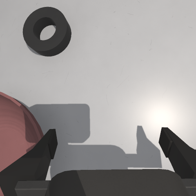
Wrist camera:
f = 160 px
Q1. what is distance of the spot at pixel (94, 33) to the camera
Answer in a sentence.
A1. The distance from the camera to the spot at pixel (94, 33) is 22.4 centimeters.

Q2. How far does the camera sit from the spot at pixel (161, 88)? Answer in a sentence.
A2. Looking through the camera, the spot at pixel (161, 88) is about 20.3 centimeters away.

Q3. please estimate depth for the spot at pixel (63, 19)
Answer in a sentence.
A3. In this image, the depth of the spot at pixel (63, 19) is roughly 21.2 centimeters.

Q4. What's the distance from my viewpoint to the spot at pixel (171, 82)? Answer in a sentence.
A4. The estimated depth of the spot at pixel (171, 82) from the camera is 20.2 centimeters.

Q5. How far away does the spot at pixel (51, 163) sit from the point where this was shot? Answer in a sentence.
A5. The photo places the spot at pixel (51, 163) at a depth of 21.0 centimeters.

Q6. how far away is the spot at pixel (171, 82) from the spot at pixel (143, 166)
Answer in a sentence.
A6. The spot at pixel (143, 166) and the spot at pixel (171, 82) are 10.6 centimeters apart.

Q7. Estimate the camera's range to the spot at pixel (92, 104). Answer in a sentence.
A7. From the viewpoint of this photo, the spot at pixel (92, 104) is 21.2 centimeters away.

